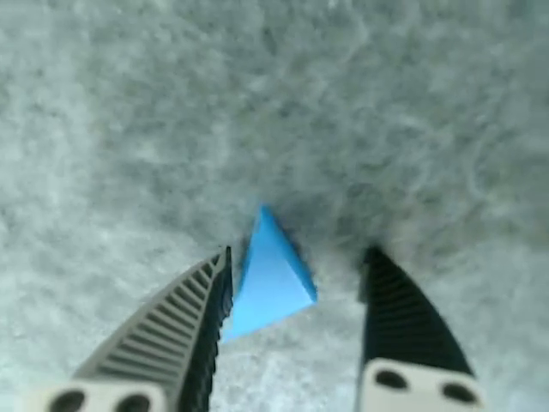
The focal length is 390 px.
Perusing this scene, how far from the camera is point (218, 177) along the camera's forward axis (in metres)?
0.102

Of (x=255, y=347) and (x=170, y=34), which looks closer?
(x=170, y=34)

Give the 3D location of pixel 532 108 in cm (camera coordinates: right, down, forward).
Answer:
(6.4, -2.3, 9.4)

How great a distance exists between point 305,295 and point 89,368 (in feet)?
0.190

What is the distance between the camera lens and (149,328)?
0.295 feet

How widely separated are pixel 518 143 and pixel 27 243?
13.3 centimetres

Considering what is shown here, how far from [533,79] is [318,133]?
5.2 centimetres

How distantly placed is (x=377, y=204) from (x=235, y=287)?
4.9 cm

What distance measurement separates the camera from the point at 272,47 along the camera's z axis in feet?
0.300

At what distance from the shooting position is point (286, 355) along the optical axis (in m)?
0.128

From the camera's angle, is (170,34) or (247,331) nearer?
(170,34)

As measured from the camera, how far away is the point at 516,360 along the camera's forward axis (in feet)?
0.431

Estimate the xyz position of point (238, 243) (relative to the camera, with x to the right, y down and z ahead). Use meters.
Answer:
(-0.008, 0.012, 0.111)

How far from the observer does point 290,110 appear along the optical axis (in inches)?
3.78

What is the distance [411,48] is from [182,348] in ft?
0.278

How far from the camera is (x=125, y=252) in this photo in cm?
11.1

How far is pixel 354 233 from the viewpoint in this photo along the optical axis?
11.0 centimetres

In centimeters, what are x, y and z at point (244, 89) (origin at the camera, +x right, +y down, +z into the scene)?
(-0.5, -2.7, 9.5)

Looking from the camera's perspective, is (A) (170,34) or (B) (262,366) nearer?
(A) (170,34)

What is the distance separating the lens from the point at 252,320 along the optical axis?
11.7cm
